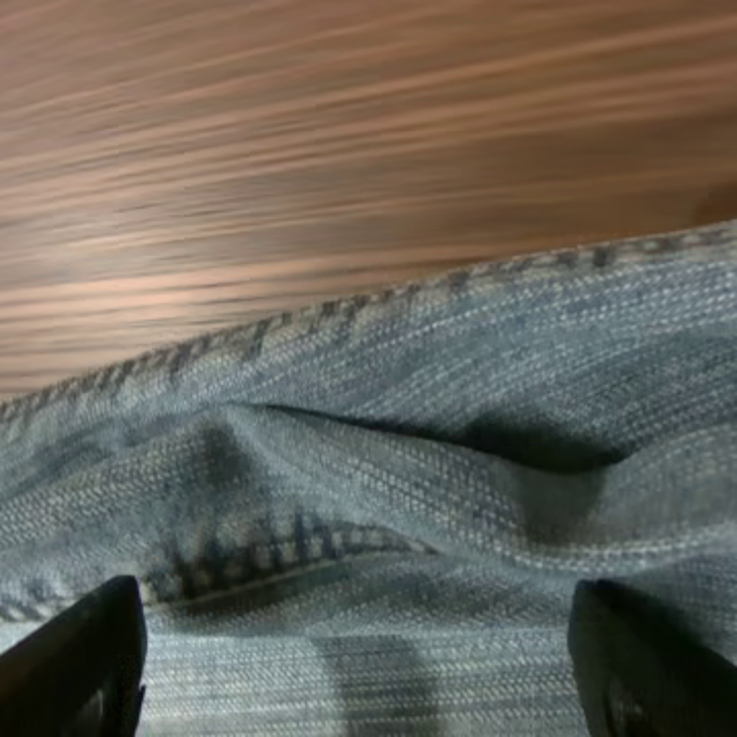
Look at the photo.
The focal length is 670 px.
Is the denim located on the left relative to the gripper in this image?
Nope.
